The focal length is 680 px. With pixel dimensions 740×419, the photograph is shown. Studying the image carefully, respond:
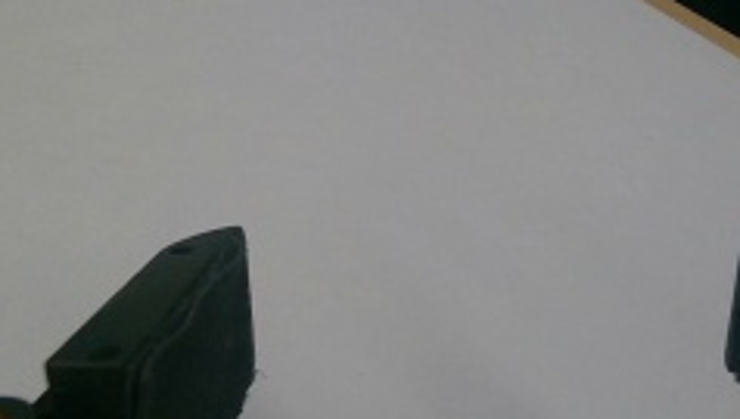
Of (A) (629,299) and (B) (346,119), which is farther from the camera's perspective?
(B) (346,119)

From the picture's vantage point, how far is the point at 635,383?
194 mm

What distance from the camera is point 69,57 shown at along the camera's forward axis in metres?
0.245

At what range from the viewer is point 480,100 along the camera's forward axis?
0.948 ft

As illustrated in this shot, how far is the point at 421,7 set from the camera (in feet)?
1.118

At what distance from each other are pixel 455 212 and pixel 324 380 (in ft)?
0.274

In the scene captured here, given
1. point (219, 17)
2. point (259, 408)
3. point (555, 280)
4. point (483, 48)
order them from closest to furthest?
point (259, 408) → point (555, 280) → point (219, 17) → point (483, 48)

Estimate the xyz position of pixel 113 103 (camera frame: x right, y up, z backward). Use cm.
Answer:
(-8.4, 3.5, -23.2)

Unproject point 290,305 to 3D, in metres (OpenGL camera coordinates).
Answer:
(-0.021, -0.027, -0.188)

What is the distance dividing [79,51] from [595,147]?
8.06 inches

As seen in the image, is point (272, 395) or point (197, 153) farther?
point (197, 153)

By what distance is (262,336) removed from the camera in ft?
0.586

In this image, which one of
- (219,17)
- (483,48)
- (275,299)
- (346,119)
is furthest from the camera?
(483,48)

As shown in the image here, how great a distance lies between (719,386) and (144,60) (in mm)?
226

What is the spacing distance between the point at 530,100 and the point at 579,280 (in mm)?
107

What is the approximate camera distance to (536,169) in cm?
26.2

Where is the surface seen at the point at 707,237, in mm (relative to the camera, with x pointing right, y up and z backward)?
(133, -11, -255)

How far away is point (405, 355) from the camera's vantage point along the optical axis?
0.184 metres

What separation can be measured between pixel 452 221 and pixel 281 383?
86mm

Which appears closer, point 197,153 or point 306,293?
point 306,293

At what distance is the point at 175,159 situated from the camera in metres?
0.220

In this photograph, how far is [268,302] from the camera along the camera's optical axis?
7.37 inches

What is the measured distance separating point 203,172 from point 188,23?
0.089 metres
